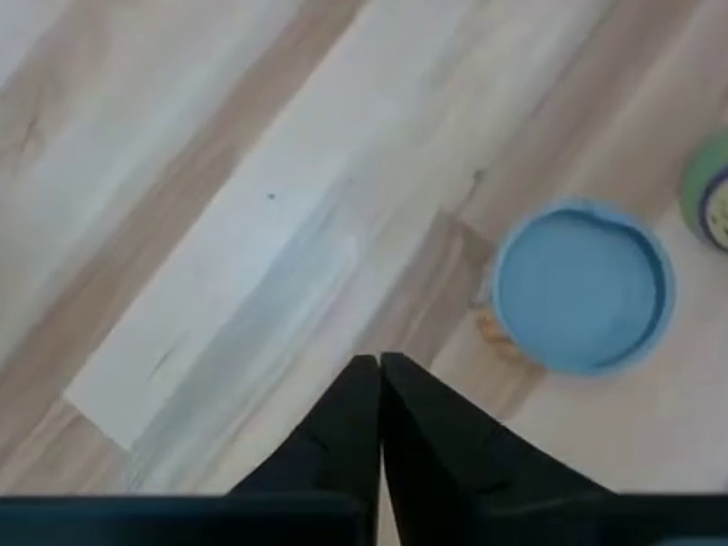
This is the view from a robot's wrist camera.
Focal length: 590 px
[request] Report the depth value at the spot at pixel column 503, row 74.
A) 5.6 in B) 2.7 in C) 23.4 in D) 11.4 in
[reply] D
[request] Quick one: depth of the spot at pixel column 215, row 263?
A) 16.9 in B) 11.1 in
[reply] B
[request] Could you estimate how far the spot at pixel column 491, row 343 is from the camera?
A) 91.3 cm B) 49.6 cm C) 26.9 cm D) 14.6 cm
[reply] C
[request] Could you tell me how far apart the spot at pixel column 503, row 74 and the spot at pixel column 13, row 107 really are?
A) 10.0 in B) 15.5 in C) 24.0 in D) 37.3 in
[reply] A
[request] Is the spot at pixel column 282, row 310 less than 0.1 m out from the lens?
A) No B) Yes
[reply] A
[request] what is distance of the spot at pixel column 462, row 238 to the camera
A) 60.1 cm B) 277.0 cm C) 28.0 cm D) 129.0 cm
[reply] C
